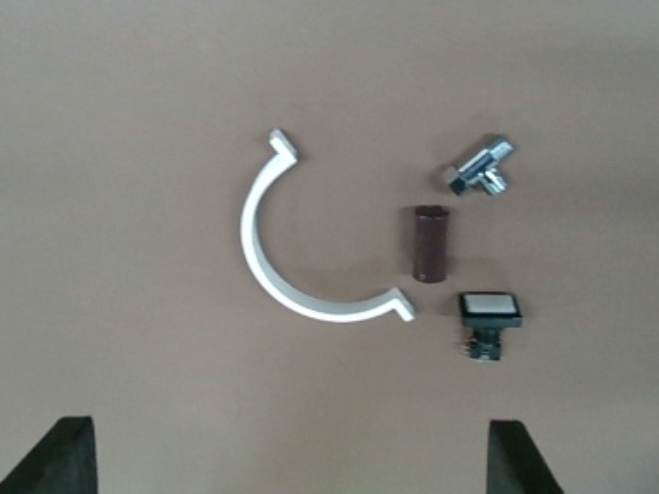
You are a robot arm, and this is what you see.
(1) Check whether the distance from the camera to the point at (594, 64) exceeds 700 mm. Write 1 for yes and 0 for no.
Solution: 0
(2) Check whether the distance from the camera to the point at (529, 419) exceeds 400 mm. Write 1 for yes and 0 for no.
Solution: 1
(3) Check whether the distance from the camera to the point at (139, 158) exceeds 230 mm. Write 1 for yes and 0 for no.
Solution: 1
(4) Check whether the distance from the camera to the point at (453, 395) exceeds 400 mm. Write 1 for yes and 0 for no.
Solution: 1
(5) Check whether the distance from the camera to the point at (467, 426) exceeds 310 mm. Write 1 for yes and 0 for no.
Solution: 1
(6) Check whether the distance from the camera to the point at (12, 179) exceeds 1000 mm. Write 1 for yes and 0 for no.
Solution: 0
